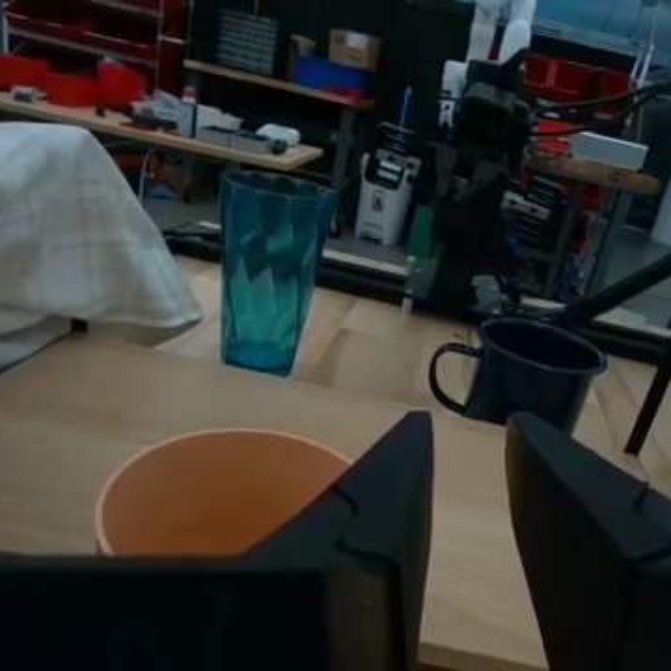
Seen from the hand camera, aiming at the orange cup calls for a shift down.
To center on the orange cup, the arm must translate left.
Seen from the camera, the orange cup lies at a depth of 201 mm.
